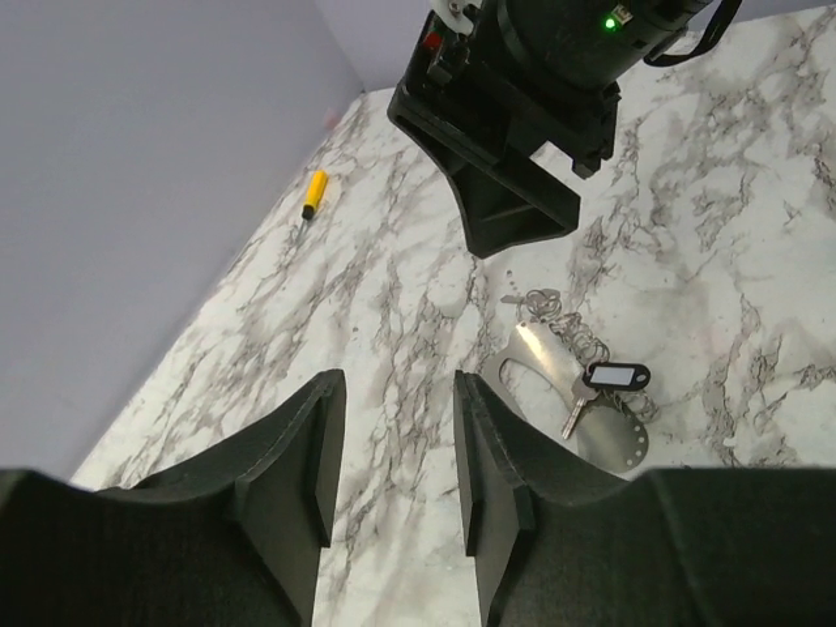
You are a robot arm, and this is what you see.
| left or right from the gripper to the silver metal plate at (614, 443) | Right |
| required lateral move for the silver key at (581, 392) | Right |
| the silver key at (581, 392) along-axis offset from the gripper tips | 12.1 cm |
